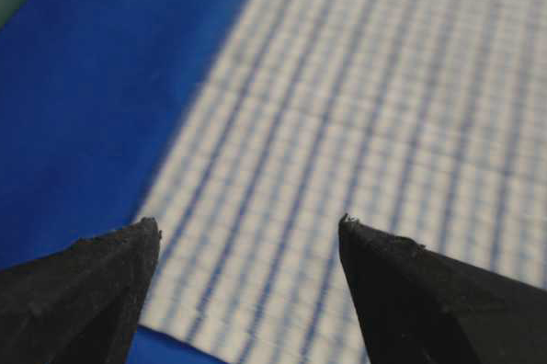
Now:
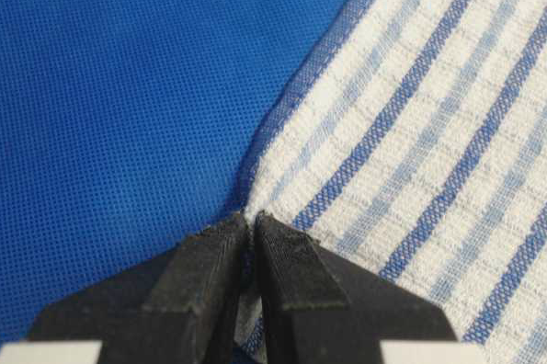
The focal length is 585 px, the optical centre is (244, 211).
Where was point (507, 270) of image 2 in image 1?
[240, 276]
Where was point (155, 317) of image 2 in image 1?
on the gripper
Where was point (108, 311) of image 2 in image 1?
on the gripper
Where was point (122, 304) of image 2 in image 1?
on the gripper
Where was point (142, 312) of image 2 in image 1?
on the gripper
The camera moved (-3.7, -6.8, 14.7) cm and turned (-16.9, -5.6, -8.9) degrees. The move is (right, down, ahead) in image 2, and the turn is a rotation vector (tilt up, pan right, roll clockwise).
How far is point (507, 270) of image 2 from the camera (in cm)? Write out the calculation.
Same point in image 1: (240, 276)
Lens distortion: small
Without the rotation = (240, 276) rotated by (16.9, 5.6, 8.9) degrees = (301, 106)
Disparity in x = 301 - 507 = -206 px
Pixels from centre = 301 - 244 = 57 px
Depth = (focal length * move right - pixels from centre * move ahead) / disparity = (585 * (-3.7) - 57 * 14.7) / (-206) = (-2164.5 - 837.9) / (-206) = -3002.4 / (-206) = 14.6 cm
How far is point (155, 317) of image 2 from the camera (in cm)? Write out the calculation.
Same point in image 1: it moves with the camera, so can't triangulate
Depth ≈ 8.1 cm
